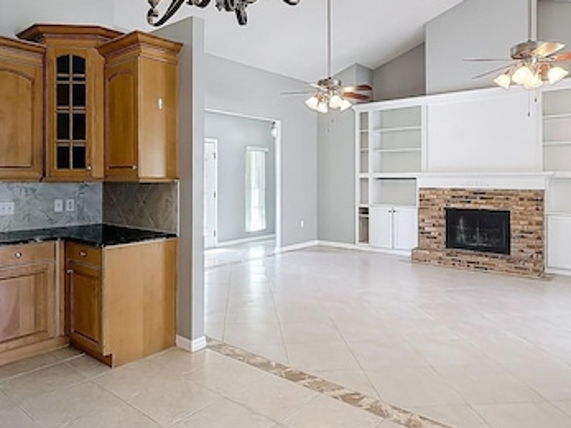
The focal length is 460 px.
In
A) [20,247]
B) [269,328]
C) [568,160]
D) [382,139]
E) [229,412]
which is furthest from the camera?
[382,139]

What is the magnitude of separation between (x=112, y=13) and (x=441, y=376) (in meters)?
4.24

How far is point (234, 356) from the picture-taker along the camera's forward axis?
3516mm

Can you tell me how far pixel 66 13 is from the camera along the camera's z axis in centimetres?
392

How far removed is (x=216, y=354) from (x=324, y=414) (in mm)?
1124

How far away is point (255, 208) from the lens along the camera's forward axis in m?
9.96

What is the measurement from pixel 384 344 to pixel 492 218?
3719 mm

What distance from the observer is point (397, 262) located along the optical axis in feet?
23.6

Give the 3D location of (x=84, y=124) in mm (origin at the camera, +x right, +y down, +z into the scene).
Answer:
(-1605, -728, 3578)

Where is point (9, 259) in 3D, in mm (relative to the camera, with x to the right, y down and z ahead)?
(-1949, 305, 3238)

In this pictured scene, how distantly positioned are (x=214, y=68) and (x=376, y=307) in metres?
4.25

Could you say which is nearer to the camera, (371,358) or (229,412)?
(229,412)

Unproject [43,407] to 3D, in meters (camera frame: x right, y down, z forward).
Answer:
(-1.41, 1.11, 2.76)

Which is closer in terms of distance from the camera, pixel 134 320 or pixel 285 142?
pixel 134 320

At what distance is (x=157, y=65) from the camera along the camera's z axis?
3353 millimetres

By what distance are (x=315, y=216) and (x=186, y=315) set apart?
5.49m

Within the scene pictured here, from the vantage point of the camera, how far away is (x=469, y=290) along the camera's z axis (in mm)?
5510

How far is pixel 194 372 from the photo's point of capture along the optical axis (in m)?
3.23

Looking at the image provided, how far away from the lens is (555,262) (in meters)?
6.29

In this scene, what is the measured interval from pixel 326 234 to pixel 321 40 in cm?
363

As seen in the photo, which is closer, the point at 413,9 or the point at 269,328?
the point at 269,328

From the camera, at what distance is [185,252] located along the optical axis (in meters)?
3.59

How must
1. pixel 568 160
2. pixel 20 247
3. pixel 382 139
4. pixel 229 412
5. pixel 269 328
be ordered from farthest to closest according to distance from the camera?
pixel 382 139 → pixel 568 160 → pixel 269 328 → pixel 20 247 → pixel 229 412
